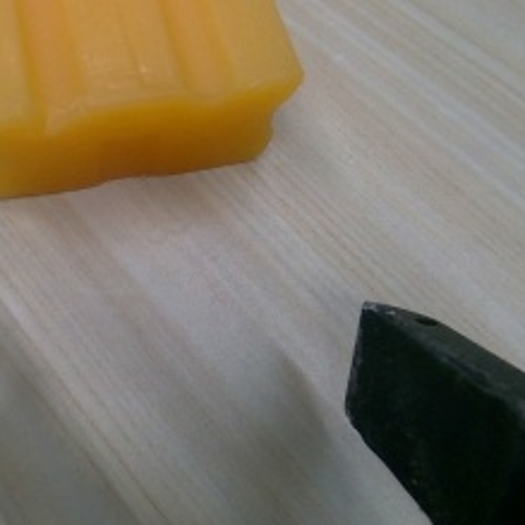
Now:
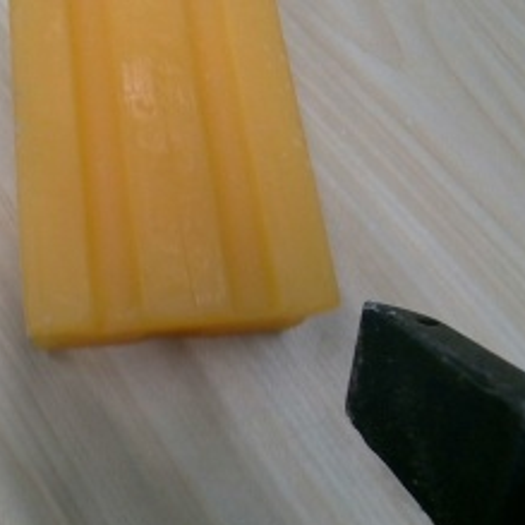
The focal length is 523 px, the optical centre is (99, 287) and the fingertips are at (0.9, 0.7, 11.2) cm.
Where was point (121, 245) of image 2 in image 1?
[57, 39]
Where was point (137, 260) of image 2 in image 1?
[76, 47]
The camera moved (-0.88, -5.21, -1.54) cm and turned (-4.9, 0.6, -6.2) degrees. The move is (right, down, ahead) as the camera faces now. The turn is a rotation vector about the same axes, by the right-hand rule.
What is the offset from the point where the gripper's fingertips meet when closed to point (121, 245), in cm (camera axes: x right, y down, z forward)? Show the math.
In image 1: (57, 39)
Lens distortion: small
Corrected for the turn = (57, 39) rotated by (4.9, -0.6, 6.2) degrees = (80, -22)
Shift in y = -22 - 245 = -267 px
Pixels from centre = -22 - 287 = -309 px
Depth = (focal length · move down - pixels from centre · move ahead) / shift = (523 · (-5.21) - (-309) · (-1.54)) / (-267) = (-2724.83 - 475.86) / (-267) = -3200.69 / (-267) = 12.0 cm
Right of the camera = (x - centre x) · depth / focal length = (121 - 99) · 12.0 / 523 = 0.5 cm
Down from the camera = (y - centre y) · depth / focal length = (245 - 287) · 12.0 / 523 = -1.0 cm
From the fingertips = (right, down, depth) - fingertips = (0.5, -1.0, 12.0) - (0.9, 0.7, 11.2) = (-0.4, -1.7, 0.8) cm
Between the fingers? maybe
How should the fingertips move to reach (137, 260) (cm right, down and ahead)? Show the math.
In image 1: (76, 47)
Lens distortion: small
Corrected for the turn = (76, 47) rotated by (4.9, -0.6, 6.2) degrees = (99, -11)
Shift in y = -11 - 260 = -271 px
Pixels from centre = -11 - 287 = -298 px
Depth = (focal length · move down - pixels from centre · move ahead) / shift = (523 · (-5.21) - (-298) · (-1.54)) / (-271) = (-2724.83 - 458.92) / (-271) = -3183.75 / (-271) = 11.7 cm
Right of the camera = (x - centre x) · depth / focal length = (137 - 99) · 11.7 / 523 = 0.9 cm
Down from the camera = (y - centre y) · depth / focal length = (260 - 287) · 11.7 / 523 = -0.6 cm
From the fingertips = (right, down, depth) - fingertips = (0.9, -0.6, 11.7) - (0.9, 0.7, 11.2) = (0.0, -1.3, 0.5) cm
Between the fingers? maybe
